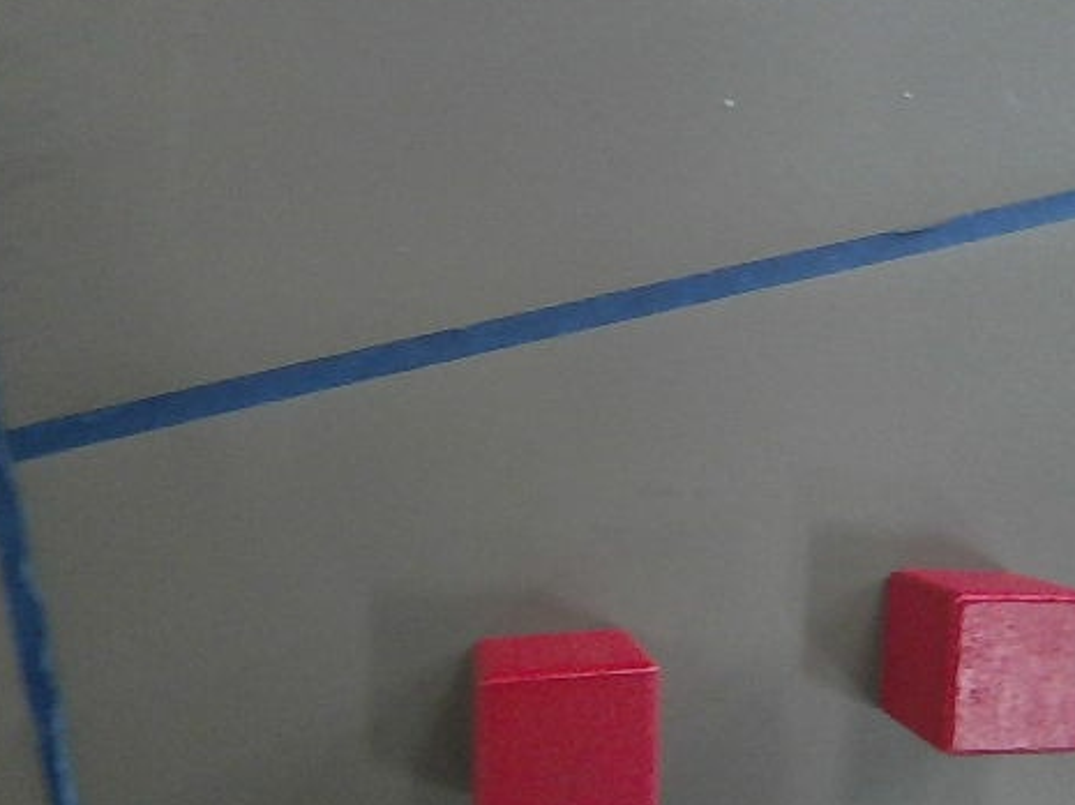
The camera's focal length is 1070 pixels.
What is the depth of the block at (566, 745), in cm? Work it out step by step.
Physical size ≈ 5.1 cm
Edge pixels: (474, 745), (658, 745)
Size in the image = 658 − 474 = 184 px
Depth = focal length × physical size / size in the image = 1070 × 5.1 / 184 = 29.7 cm
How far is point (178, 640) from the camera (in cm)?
32.1
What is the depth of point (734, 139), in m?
0.366
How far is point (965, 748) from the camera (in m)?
0.323
